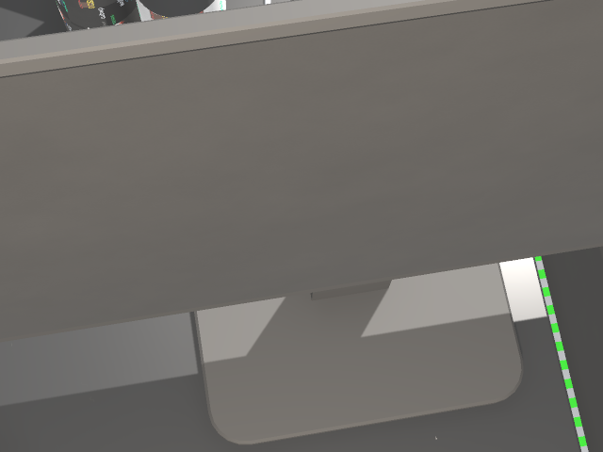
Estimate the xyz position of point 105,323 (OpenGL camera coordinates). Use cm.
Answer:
(-12.3, -6.1, -63.7)

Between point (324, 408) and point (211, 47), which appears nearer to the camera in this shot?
point (211, 47)

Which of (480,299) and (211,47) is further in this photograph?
(480,299)

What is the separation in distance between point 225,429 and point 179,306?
0.11 metres

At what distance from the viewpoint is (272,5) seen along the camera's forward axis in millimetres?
319

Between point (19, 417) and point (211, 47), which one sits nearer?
point (211, 47)

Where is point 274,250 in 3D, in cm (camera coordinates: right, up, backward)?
(-1.4, -1.3, -54.6)

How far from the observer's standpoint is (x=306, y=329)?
0.71 metres

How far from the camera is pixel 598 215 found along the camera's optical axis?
0.59 metres

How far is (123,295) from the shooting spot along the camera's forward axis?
0.58 m

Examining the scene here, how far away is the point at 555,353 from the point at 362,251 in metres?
0.21

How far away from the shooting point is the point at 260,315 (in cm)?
70.8

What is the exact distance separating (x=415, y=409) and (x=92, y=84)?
422mm

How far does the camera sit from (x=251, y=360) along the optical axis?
699mm

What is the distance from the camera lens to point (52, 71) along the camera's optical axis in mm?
320

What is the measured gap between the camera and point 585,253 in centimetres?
145.8

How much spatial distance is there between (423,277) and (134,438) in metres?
0.23

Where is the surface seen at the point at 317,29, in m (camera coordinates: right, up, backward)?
(0.005, 0.063, -0.325)

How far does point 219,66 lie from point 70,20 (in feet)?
1.43

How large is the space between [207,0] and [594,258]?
92.2 centimetres

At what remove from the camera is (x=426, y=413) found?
2.268 feet
